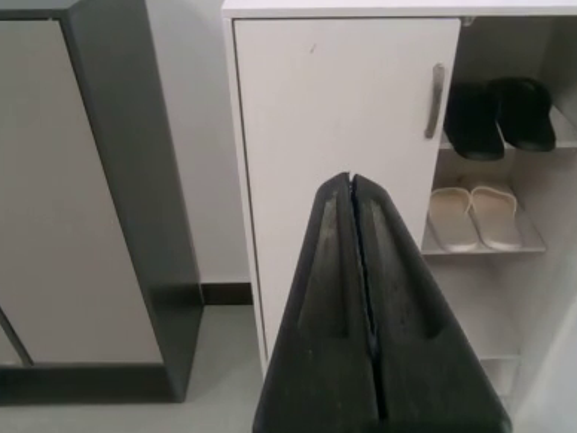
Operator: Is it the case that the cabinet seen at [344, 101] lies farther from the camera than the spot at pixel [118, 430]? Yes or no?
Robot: no
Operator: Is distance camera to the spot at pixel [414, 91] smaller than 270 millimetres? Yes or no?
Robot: no
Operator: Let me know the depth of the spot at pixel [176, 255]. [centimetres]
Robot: 92.0 centimetres
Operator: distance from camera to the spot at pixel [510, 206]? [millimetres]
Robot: 818 millimetres
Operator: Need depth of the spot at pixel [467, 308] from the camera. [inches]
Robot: 36.1 inches
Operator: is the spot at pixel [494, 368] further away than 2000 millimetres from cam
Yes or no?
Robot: no
